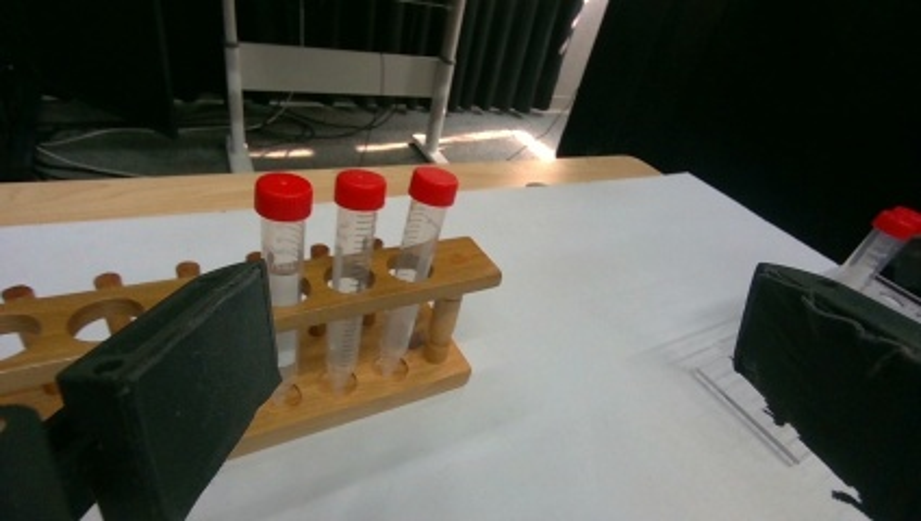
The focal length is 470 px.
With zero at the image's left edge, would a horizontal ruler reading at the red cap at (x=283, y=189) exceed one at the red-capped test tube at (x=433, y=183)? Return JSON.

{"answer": "no"}

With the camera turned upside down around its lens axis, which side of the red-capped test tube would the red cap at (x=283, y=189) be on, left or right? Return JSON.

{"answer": "right"}

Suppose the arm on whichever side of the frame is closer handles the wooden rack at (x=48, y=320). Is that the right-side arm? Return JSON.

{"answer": "no"}

